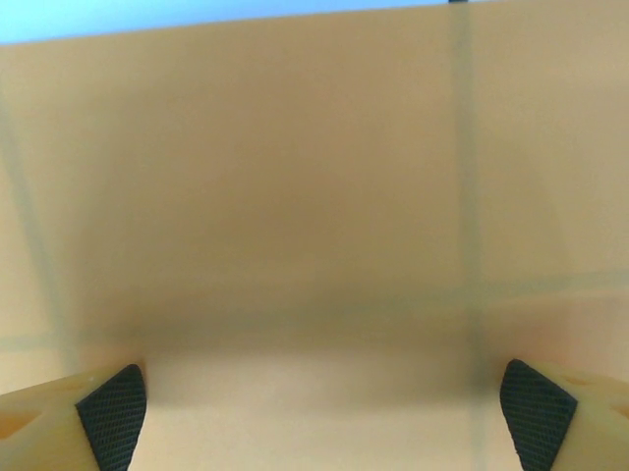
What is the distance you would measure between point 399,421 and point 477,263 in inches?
1.79

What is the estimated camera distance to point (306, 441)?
3.99 inches

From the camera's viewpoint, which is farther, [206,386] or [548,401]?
[206,386]

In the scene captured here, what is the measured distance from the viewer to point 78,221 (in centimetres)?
9.0

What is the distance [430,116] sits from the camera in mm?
83

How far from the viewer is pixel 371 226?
0.089m

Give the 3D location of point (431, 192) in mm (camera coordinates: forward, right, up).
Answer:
(87, 26, 11)

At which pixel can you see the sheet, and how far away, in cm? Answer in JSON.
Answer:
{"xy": [314, 196], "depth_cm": 8.8}

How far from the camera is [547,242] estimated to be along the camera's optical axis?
8.9cm

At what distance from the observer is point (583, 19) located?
0.258ft

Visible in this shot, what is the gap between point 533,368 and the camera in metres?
0.082

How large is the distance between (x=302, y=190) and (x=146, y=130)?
1.44 inches

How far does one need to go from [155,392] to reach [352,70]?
9.1cm

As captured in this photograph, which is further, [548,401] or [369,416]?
[369,416]

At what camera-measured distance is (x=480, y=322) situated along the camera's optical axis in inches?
3.68

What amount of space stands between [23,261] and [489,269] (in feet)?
0.364

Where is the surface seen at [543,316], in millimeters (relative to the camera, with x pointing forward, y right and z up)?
(93, 55, -19)
